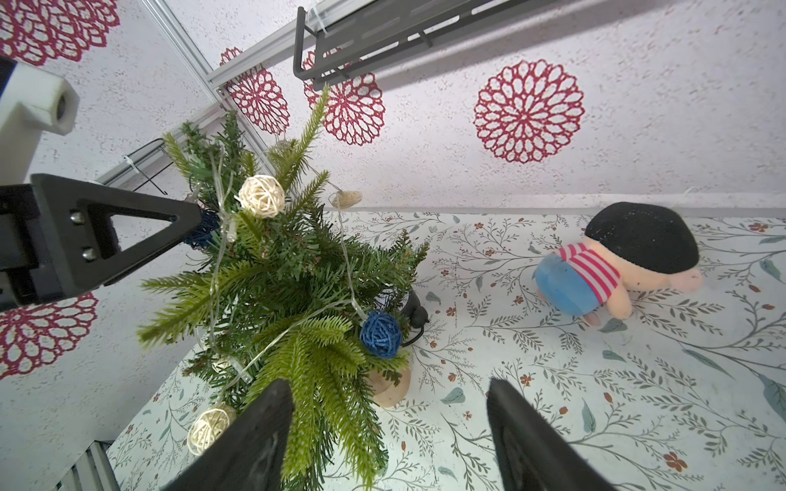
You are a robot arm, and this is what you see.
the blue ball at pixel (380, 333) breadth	0.030 meters.
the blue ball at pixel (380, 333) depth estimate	0.195 meters.
